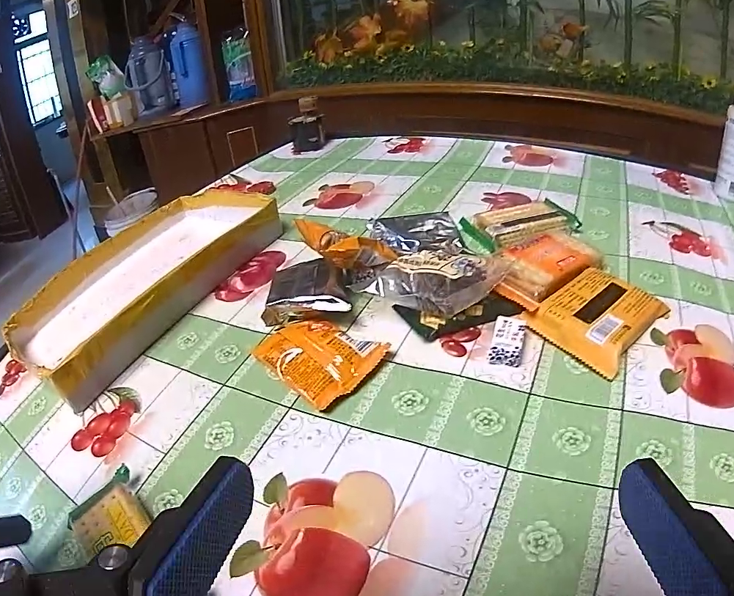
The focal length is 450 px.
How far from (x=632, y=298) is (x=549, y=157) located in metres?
0.371

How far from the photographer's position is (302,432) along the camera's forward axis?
26.7cm

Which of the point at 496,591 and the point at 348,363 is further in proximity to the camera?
the point at 348,363

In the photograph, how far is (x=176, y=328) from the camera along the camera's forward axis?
376mm

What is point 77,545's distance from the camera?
21.0 centimetres

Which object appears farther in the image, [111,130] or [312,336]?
[111,130]

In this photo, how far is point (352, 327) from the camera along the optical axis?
1.122ft

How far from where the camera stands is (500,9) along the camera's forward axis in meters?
1.103

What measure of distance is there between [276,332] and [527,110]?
1.143m

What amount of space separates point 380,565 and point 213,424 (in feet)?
0.486

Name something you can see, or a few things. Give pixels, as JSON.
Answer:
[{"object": "yellow tray", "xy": [141, 284]}]

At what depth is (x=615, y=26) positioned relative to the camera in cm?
98.9

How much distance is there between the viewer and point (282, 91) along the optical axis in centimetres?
149.5

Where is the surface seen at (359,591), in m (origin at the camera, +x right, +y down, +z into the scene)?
(-0.008, 0.137, 0.180)

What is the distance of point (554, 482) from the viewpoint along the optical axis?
21.1 centimetres

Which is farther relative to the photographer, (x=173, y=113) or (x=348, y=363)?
(x=173, y=113)

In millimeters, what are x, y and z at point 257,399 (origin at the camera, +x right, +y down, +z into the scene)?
(-75, 67, 295)

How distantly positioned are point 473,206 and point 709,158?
1024 millimetres
